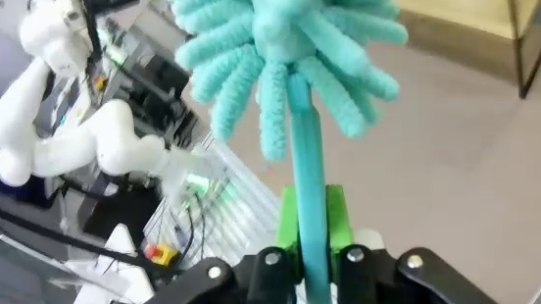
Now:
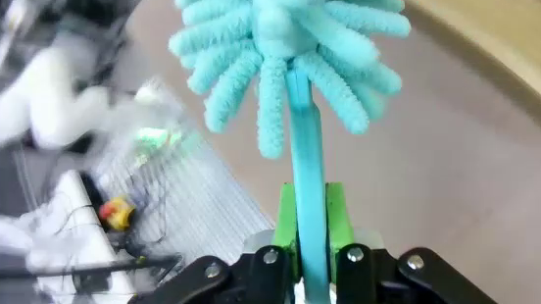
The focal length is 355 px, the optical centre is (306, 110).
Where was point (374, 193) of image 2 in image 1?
[379, 174]
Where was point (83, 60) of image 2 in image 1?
hidden
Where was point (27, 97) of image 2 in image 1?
[95, 131]
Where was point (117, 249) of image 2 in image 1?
[158, 287]
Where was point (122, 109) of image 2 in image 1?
[175, 153]
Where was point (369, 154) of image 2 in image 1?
[373, 144]
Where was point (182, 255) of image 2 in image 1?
hidden
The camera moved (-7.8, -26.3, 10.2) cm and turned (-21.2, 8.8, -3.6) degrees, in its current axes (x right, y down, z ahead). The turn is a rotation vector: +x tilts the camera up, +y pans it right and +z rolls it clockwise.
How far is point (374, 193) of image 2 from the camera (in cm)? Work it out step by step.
Match in image 1: (379, 174)
Lens distortion: small
Without the rotation = (379, 174) rotated by (21.2, -8.8, 3.6) degrees = (323, 44)
Disparity in y = 44 - 193 = -149 px
Pixels from centre = 44 - 110 = -66 px
Depth = (focal length * move down - pixels from centre * move ahead) / disparity = (355 * (-26.3) - (-66) * 10.2) / (-149) = (-9336.5 - (-673.2)) / (-149) = -8663.3 / (-149) = 58.1 cm
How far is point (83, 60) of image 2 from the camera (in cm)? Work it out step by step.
Match in image 1: hidden, so can't triangulate
Estimated depth ≈ 218.4 cm
